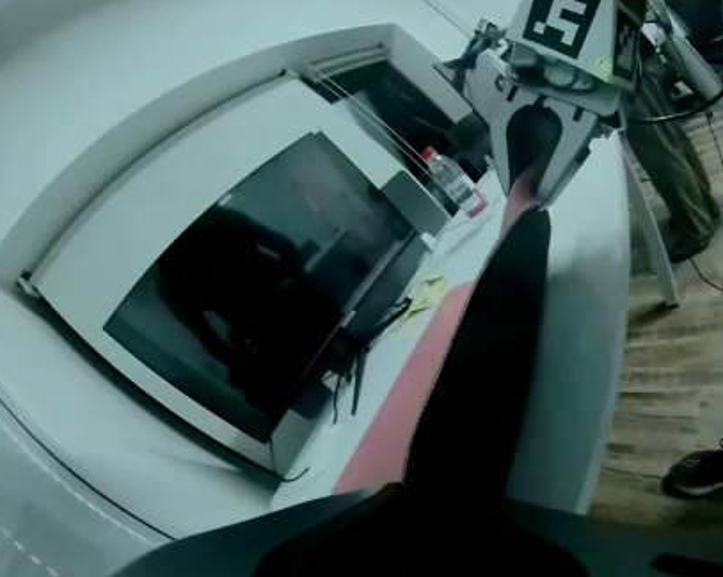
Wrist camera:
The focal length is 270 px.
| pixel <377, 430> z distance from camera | 37 cm |
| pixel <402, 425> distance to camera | 33 cm |
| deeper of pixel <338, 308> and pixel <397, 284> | pixel <397, 284> |
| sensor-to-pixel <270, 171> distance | 58 cm |
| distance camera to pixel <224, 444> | 66 cm |
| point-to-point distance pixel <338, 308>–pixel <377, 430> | 28 cm |
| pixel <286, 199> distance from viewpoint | 58 cm |
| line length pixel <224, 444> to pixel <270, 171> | 72 cm |
